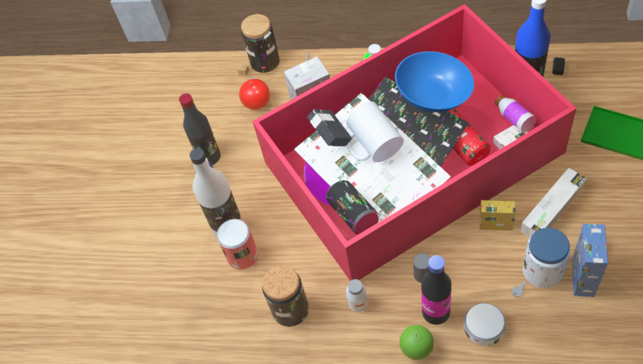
Tell me how far into the scene the surface at (401,26) sits, measured from the camera.
(a) 6.48 metres (b) 3.14 metres
(b)
how far apart the box located at (329,127) and the bottle located at (436,292)
(a) 0.26 metres (b) 0.45 metres (c) 0.15 metres (d) 0.78 metres
(b)
Say whether the box located at (329,127) is located less than 2.8 metres from the camera that shot this.
(a) No (b) Yes
(b)
Give an estimate of the distance between the surface at (562,176) and the jar located at (260,43).
(a) 5.49 metres (b) 1.53 metres (c) 2.90 metres (d) 0.81 metres
(d)
Check which of the jar located at (260,43) and the bottle located at (436,292) is farther from the camera.
(a) the jar (b) the bottle
(a)
Checking: how far is the surface at (7,98) from my camera right now?
(a) 2.19 metres (b) 3.52 metres (c) 5.66 metres (d) 9.09 metres
(a)
